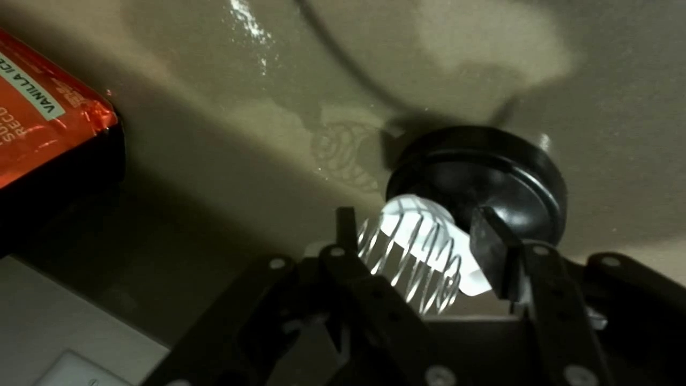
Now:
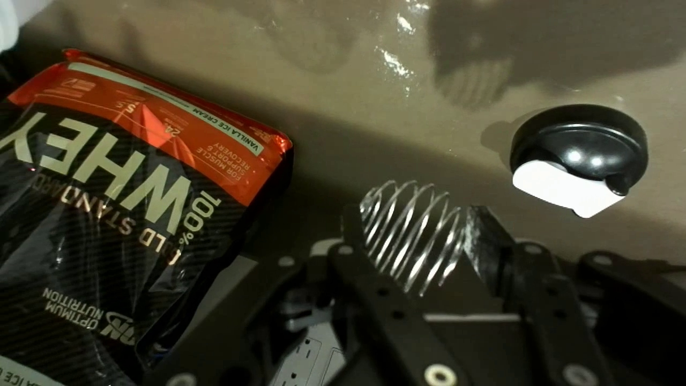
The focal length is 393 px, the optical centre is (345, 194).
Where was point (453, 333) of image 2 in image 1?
on the gripper
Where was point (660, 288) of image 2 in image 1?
on the gripper
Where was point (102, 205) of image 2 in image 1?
out of view
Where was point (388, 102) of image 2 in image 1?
[239, 78]
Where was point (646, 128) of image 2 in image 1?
[568, 183]
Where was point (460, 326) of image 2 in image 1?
on the gripper
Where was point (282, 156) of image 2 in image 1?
[98, 132]
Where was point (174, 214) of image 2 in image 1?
out of view
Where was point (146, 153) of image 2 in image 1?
out of view
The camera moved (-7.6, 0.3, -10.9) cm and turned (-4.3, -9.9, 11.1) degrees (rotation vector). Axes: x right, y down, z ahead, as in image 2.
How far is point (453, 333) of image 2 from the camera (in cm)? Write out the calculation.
Match in image 1: it moves with the camera, so can't triangulate
Estimated depth ≈ 9.2 cm
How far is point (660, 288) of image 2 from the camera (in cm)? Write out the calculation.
Match in image 1: it moves with the camera, so can't triangulate
Estimated depth ≈ 10.6 cm
